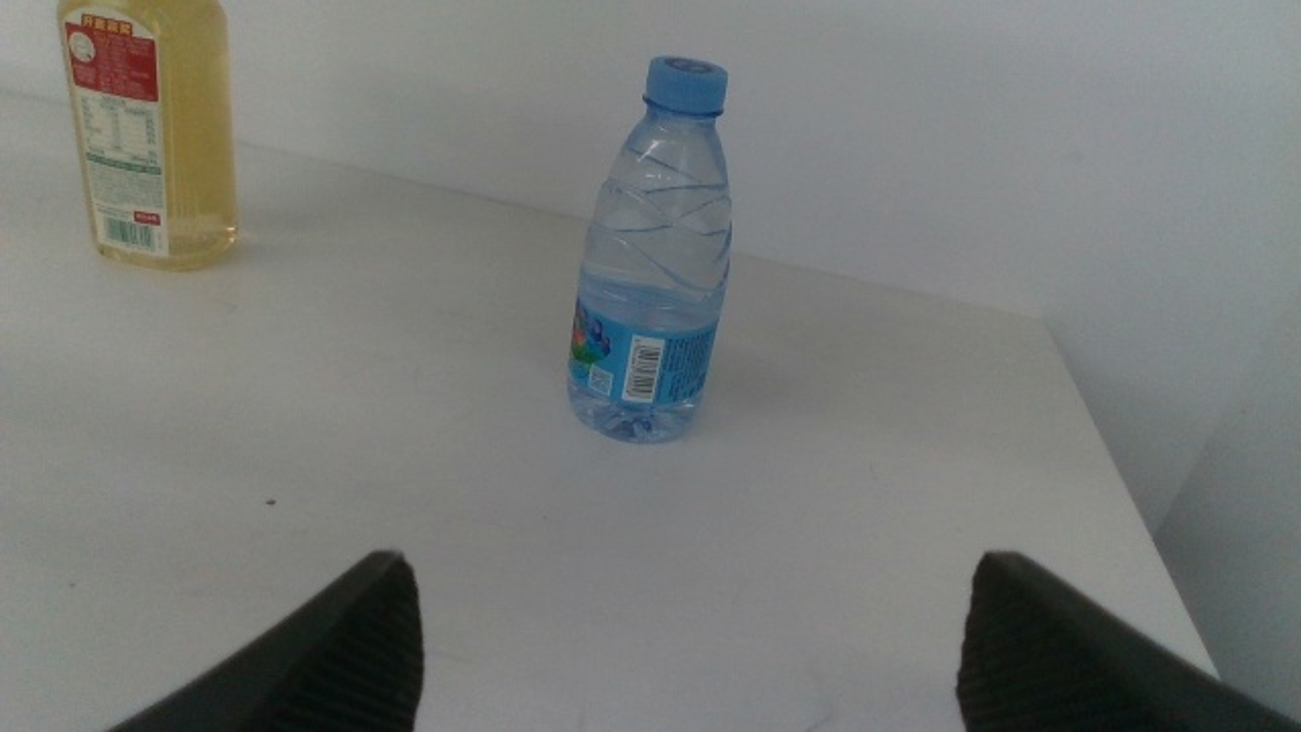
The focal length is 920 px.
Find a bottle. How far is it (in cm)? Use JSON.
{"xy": [653, 275], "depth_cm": 38.2}
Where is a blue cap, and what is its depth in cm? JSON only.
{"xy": [684, 80], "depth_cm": 35.0}
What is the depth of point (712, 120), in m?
0.369
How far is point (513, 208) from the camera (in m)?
0.645
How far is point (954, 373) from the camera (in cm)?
54.4
